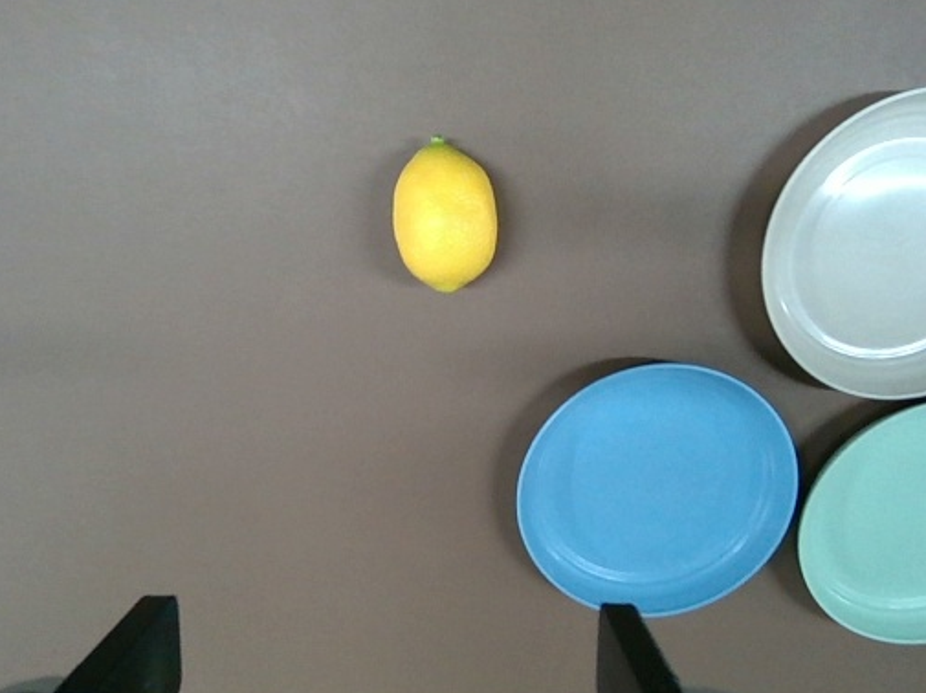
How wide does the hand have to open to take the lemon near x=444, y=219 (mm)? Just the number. 61
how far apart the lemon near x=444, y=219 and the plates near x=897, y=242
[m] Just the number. 0.303
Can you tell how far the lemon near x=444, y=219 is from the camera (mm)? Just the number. 415
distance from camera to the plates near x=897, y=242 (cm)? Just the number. 46.4
